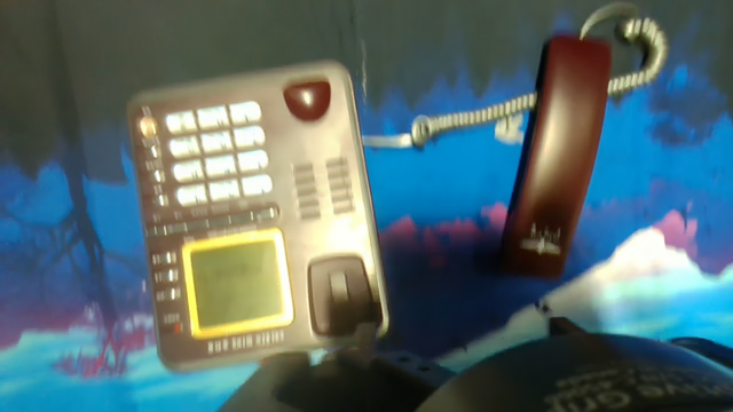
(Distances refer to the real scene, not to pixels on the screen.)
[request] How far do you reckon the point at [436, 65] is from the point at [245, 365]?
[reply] 29.4cm
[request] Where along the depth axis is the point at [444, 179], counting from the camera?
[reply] 41.8cm
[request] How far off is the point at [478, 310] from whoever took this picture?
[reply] 43.3cm
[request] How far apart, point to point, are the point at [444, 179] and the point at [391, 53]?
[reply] 10.8cm
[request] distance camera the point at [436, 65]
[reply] 40.9cm
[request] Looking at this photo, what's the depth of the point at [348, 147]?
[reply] 38.4cm
